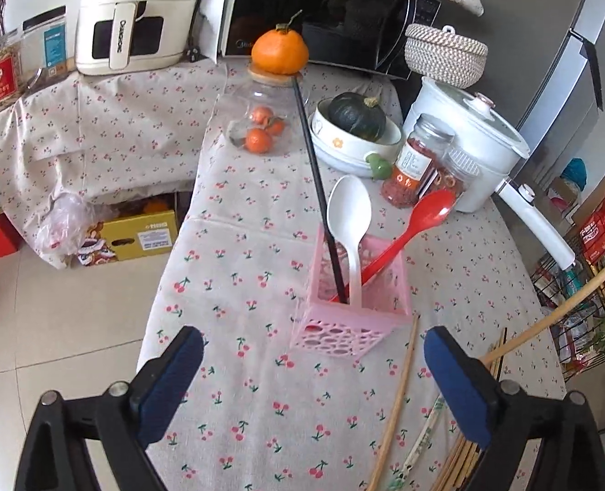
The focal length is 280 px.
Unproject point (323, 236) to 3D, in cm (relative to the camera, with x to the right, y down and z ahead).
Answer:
(1.6, -0.7, 21.3)

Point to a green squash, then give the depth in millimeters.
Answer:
(356, 125), 393 millimeters

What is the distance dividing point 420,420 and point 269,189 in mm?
334

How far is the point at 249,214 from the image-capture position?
0.337m

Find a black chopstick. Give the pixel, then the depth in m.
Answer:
(315,179), 0.205 m

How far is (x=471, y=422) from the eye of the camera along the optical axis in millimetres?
62

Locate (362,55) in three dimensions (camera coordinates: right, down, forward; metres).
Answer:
(0.125, -0.408, 0.490)

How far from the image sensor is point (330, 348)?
0.240 meters

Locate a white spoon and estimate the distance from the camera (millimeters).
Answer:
(348,220), 224 millimeters

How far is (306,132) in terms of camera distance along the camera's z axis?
0.640 feet

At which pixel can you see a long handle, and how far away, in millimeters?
(534, 220), 365 millimeters

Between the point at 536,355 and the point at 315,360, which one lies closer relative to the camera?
the point at 315,360

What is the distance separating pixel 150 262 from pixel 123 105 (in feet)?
1.195

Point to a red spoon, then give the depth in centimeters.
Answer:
(420, 220), 21.6 centimeters

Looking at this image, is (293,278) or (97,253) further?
(97,253)

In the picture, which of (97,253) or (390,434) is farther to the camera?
(97,253)

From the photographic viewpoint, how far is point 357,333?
0.690ft

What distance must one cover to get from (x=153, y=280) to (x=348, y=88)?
635 millimetres

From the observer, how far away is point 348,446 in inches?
7.81

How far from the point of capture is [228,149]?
1.330ft

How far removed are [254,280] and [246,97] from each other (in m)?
0.264

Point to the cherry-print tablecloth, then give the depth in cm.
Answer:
(252, 384), 22.0 cm

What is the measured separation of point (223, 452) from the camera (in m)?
0.174
